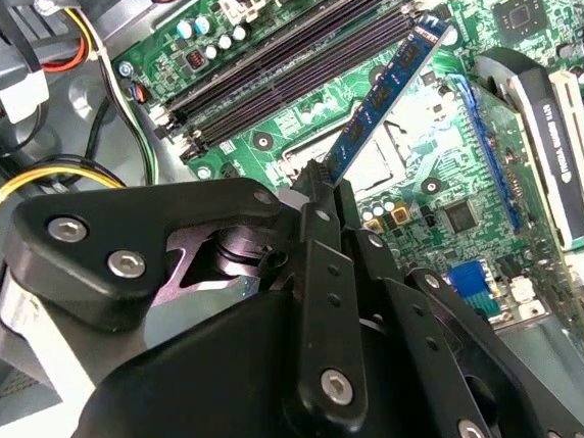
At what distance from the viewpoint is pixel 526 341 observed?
0.239 meters

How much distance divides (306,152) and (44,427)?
18.0 centimetres

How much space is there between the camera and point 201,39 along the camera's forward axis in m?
0.209

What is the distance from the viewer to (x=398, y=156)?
9.26 inches

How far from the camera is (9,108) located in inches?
6.06

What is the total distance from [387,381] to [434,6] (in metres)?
0.169

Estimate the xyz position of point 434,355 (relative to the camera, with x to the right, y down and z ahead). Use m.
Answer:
(0.029, 0.028, 0.083)

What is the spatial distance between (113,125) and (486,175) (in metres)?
0.231

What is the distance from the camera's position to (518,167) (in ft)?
0.599

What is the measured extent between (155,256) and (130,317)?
0.040 feet

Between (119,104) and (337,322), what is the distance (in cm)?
20.2

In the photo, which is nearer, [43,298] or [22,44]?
[43,298]

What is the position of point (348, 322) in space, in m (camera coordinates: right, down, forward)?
(0.011, 0.021, 0.081)

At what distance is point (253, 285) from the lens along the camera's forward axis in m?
0.119

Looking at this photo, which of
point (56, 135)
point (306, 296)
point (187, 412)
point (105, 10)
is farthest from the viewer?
point (56, 135)

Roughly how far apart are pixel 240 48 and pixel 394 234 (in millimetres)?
150

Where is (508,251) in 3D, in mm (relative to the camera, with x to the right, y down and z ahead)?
(146, 22, 270)

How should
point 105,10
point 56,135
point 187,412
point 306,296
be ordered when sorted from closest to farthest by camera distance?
point 187,412 → point 306,296 → point 105,10 → point 56,135

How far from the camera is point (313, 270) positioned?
92mm

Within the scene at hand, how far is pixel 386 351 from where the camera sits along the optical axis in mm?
88

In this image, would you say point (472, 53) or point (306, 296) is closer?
point (306, 296)

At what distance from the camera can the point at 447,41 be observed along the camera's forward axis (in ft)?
0.671

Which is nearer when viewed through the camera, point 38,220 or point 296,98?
point 38,220
